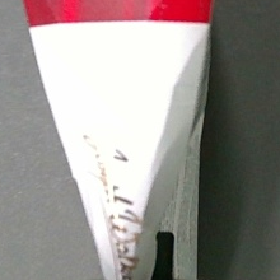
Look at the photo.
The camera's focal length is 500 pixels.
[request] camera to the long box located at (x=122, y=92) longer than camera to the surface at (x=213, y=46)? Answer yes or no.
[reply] no
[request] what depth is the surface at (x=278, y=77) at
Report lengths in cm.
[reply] about 20.8 cm
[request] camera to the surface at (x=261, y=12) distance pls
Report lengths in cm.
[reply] about 20.2 cm
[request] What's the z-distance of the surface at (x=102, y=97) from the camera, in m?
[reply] about 0.115 m
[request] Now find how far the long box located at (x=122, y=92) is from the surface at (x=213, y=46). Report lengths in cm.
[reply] about 10.3 cm
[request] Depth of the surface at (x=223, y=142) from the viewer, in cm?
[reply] about 21.7 cm
